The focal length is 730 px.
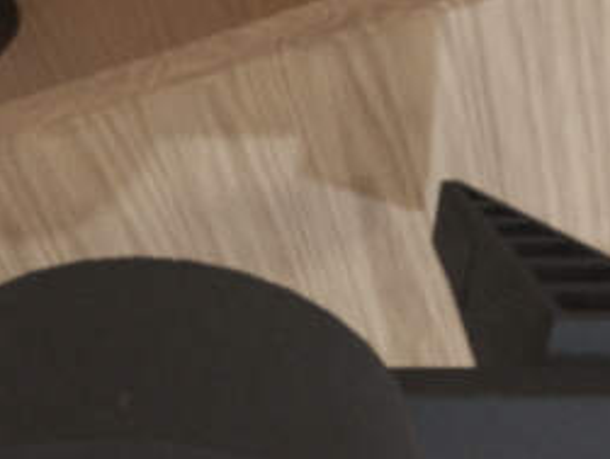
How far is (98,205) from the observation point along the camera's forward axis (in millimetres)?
152

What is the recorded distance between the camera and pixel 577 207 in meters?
0.164

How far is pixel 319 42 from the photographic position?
140 millimetres

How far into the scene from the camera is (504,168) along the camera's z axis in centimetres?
15.7

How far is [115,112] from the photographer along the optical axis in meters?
0.142

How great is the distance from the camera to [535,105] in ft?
0.492

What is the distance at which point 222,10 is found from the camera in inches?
30.80
